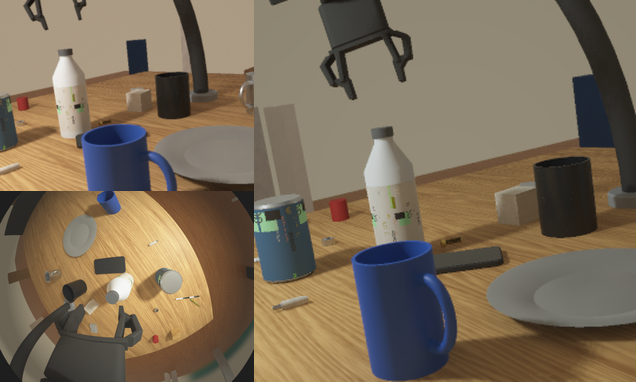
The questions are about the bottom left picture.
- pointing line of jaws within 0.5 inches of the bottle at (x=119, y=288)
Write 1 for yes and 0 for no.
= 0
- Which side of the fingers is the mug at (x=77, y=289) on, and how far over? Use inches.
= 6.4 left
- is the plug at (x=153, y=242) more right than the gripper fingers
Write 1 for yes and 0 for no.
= 1
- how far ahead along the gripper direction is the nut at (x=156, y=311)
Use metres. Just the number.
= 0.180
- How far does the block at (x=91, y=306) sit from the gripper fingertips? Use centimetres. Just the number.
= 26.5
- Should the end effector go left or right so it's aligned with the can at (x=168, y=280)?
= right
